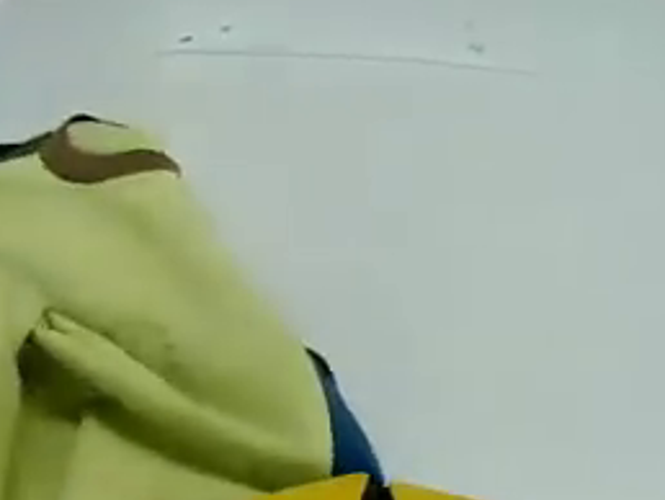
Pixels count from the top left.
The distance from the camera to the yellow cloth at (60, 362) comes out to 14.8 cm.
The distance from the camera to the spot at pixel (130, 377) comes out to 14.6 cm.
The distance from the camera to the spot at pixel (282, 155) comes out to 27.7 cm.
